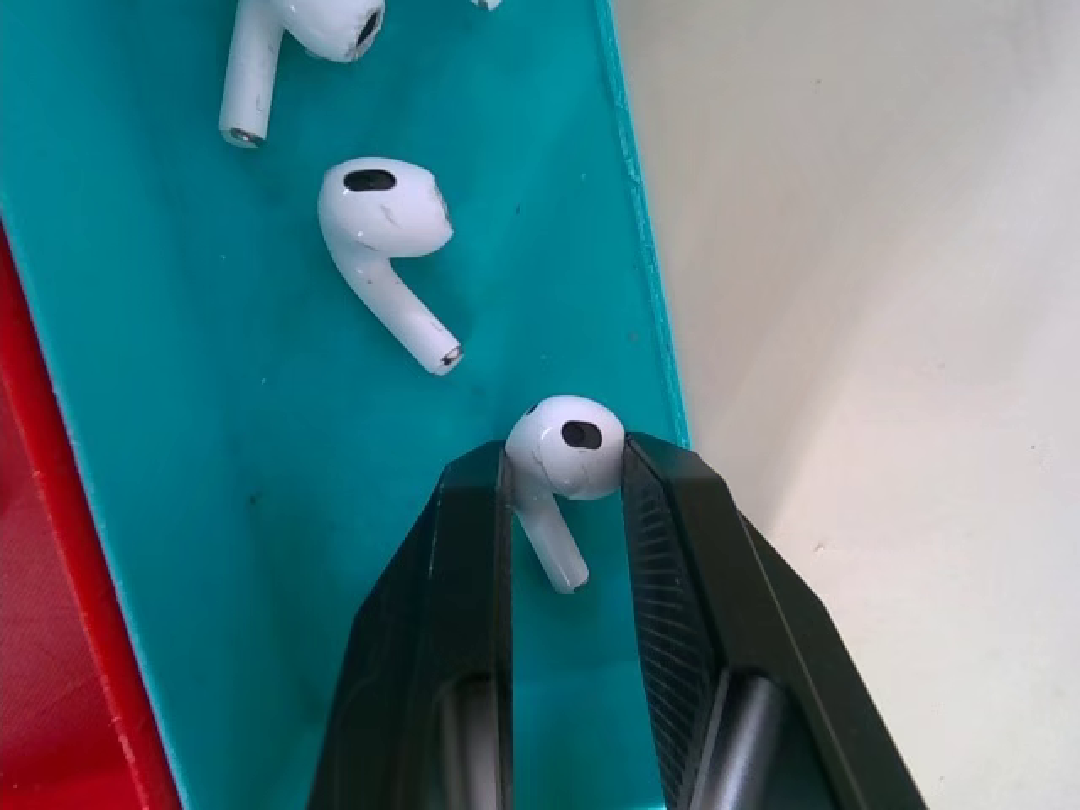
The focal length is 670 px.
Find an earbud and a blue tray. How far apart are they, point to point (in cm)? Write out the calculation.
Earbud: pixel (564, 448), depth ≈ 9.5 cm
Blue tray: pixel (264, 442), depth ≈ 10.7 cm
Offset in the image plane ≈ 4.8 cm
Depth offset = 10.7 - 9.5 = 1.2 cm
Distance = sqrt(offset in the image plane^2 + depth offset^2) = sqrt(4.8^2 + 1.2^2) = 4.9 cm
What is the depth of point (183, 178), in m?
0.103
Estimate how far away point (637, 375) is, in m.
0.113
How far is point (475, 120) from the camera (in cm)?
10.5
